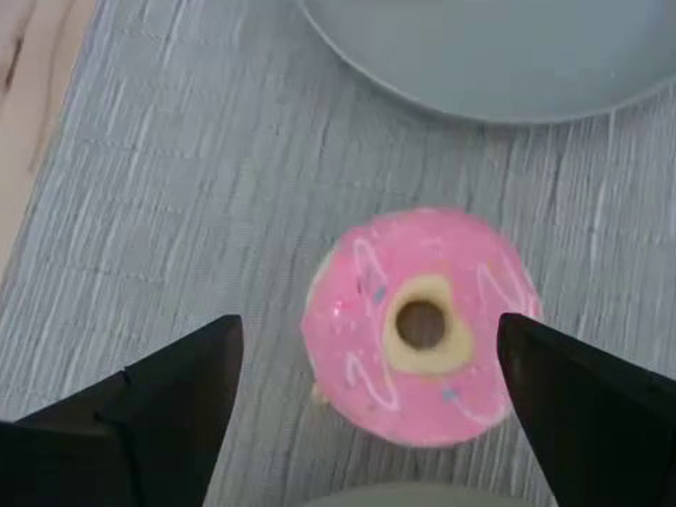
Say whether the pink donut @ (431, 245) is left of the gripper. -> No.
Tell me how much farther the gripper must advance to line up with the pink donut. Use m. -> Approx. 0.047 m.
